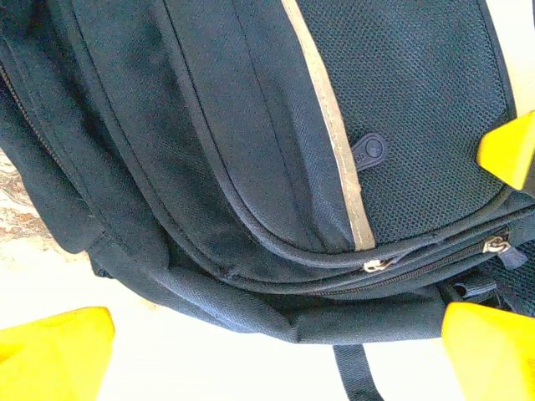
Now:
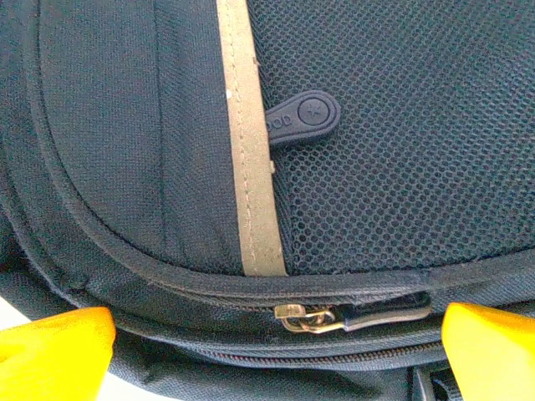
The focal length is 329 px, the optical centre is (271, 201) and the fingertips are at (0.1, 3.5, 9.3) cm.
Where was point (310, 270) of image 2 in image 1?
[384, 242]
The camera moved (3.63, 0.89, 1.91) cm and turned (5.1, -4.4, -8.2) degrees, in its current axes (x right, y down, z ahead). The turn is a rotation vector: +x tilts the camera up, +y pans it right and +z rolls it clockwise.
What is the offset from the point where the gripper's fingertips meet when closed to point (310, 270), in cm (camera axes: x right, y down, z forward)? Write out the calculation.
Match in image 1: (384, 242)
Lens distortion: small
With the camera's turn undone = (384, 242) rotated by (-5.1, 4.4, 8.2) degrees = (406, 292)
Shift in x = 406 - 310 = 96 px
Pixels from centre = 406 - 271 = 135 px
Depth = (focal length * move right - pixels from centre * move ahead) / shift = (329 * 3.63 - 135 * 1.91) / 96 = (1194.27 - 257.85) / 96 = 936.42 / 96 = 9.8 cm
Right of the camera = (x - centre x) * depth / focal length = (310 - 271) * 9.8 / 329 = 1.2 cm
Down from the camera = (y - centre y) * depth / focal length = (270 - 201) * 9.8 / 329 = 2.1 cm
From the fingertips = (right, down, depth) - fingertips = (1.2, 2.1, 9.8) - (0.1, 3.5, 9.3) = (1.1, -1.4, 0.5) cm
If I closed now, would that point be between the fingertips? maybe
